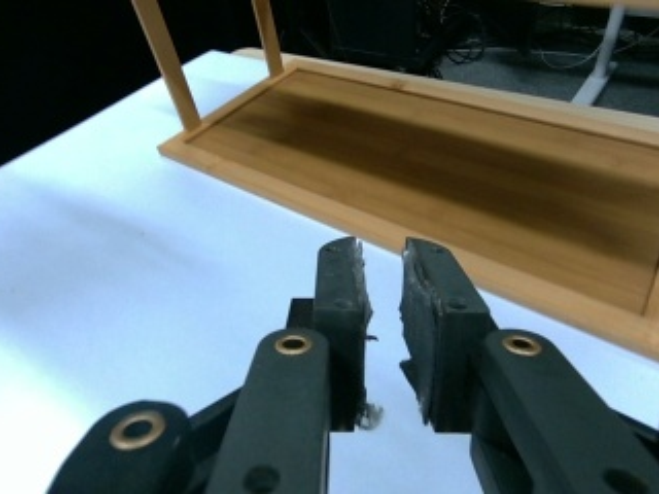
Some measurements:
Query: How far is the spot at pixel 639,328 located from the spot at pixel 19,56, in cm? Roughly is fine.
Result: About 92 cm
Query: What is the distance between the camera and the spot at pixel 639,328, in cm? Roughly is fine.
Result: About 25 cm
Query: For my depth test, please say which of the spot at pixel 19,56 and the spot at pixel 647,416 is the farther object.
Result: The spot at pixel 19,56
